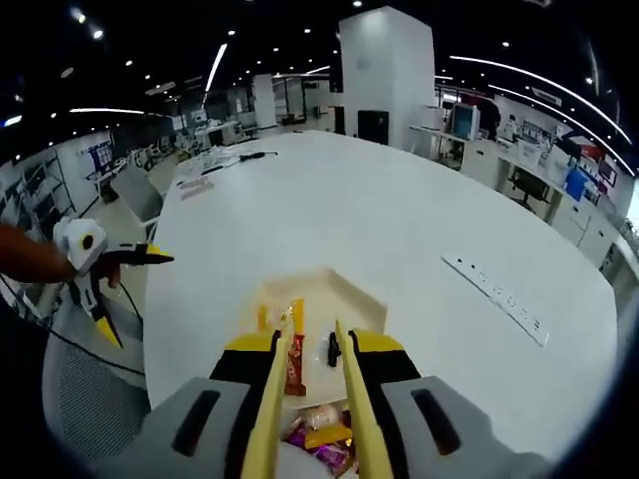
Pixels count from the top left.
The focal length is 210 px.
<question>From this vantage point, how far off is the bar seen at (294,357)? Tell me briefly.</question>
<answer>The camera is 23.1 centimeters from the bar seen at (294,357).</answer>
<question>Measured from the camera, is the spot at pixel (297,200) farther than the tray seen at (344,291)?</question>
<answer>Yep</answer>
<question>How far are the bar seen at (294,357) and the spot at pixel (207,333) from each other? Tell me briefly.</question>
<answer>I'd say 15.1 centimeters.</answer>
